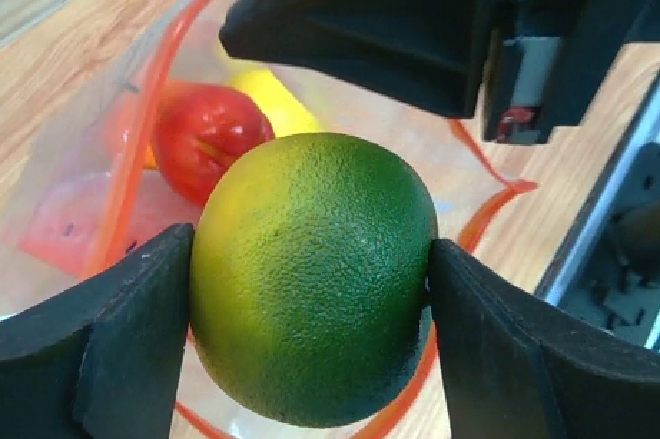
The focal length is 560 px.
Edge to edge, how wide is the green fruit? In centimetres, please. 5.5 cm
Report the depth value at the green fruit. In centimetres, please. 12.1 cm
